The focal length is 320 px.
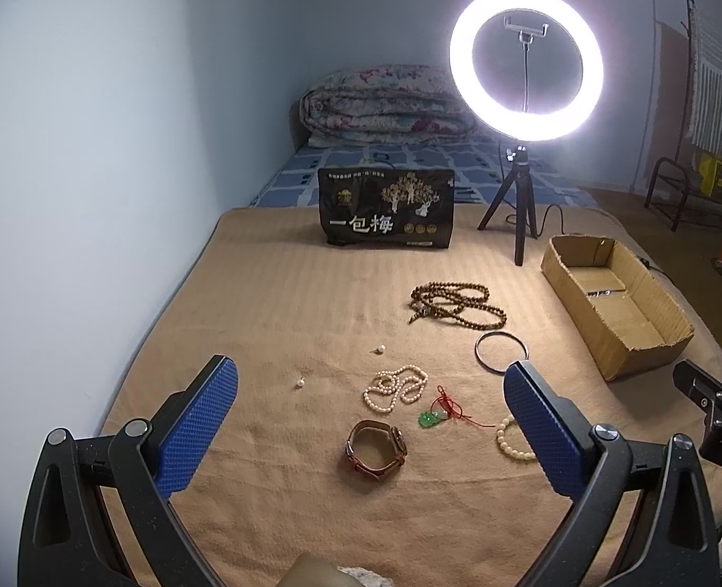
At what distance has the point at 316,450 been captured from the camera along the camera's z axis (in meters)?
0.301

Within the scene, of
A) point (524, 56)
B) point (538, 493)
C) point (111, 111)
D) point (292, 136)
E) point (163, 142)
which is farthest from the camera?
point (292, 136)

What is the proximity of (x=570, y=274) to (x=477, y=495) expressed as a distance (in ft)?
1.039

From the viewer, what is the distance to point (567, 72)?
1.123ft

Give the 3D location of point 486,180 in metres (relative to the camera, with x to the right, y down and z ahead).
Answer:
(0.376, -0.334, 0.878)

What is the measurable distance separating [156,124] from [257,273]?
0.321 meters

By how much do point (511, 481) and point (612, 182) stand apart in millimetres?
2286

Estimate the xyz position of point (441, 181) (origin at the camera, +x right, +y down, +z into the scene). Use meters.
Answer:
(0.134, -0.185, 0.506)

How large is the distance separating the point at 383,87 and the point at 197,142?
30.88 inches

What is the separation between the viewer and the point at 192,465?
7.6 centimetres

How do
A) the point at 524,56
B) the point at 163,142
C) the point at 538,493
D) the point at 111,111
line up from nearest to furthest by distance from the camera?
the point at 538,493 → the point at 111,111 → the point at 524,56 → the point at 163,142

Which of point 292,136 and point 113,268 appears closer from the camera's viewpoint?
point 113,268

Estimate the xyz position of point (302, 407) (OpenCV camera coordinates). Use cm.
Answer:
(-6.5, 12.7, 34.0)

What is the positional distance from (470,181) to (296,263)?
0.598 metres

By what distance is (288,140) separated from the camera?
1.101 m

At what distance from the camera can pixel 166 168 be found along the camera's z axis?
1.516 ft

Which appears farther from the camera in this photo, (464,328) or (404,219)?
(404,219)

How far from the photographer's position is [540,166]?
39.92 inches

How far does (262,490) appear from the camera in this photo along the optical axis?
0.266 meters

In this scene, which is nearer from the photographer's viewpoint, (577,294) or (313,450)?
(313,450)

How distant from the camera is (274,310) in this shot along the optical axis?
0.462m

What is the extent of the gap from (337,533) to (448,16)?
181.4 centimetres

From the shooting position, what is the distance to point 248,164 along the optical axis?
2.605ft
